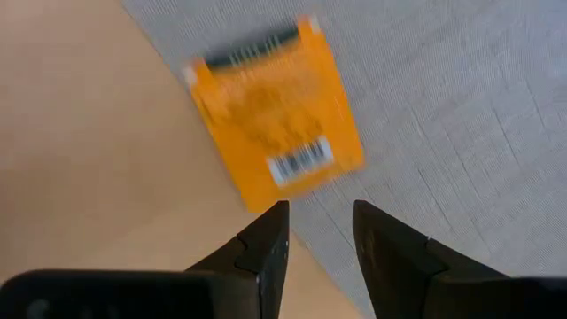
I'd like to know how much farther the spot at (190,217) is than the spot at (272,261) from where the camera is. Answer in inches. Number only. 2.8
I'd like to know how much farther the spot at (373,190) is than the spot at (290,63) from where the camera is. Answer in inches. Number only. 1.1
I'd like to know how much farther the spot at (412,219) is than the spot at (327,141) from where the camera is. Answer in inches. Number only. 1.0
Tell me the distance from the viewpoint to the spot at (304,246). Answer in inches. Number only. 6.2
